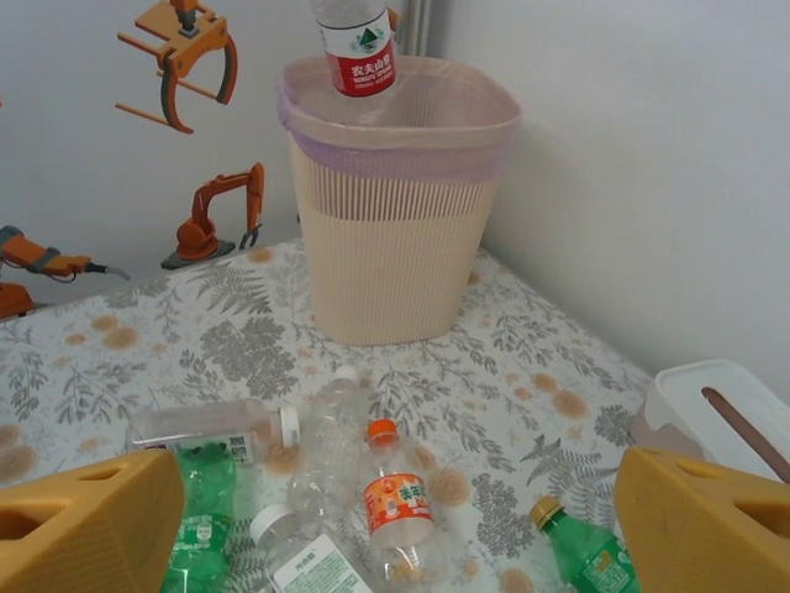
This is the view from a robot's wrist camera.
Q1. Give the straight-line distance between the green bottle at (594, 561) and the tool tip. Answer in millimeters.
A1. 391 millimeters.

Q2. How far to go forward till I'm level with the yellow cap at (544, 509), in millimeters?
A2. 242 millimeters.

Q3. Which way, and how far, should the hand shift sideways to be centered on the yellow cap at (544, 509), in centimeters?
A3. 13.5 centimeters to the right.

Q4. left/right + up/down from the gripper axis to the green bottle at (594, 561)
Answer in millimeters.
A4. 163 millimeters to the right, then 300 millimeters down.

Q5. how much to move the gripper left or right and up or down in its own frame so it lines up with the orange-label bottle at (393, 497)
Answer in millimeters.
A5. 3 millimeters to the left, then 274 millimeters down.

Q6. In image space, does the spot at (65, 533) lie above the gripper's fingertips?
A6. No.

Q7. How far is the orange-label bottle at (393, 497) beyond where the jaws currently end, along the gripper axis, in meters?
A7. 0.234 meters.

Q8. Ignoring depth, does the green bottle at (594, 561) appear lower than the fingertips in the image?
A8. Yes.

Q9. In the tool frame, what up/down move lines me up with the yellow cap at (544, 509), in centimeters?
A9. 29.9 centimeters down.

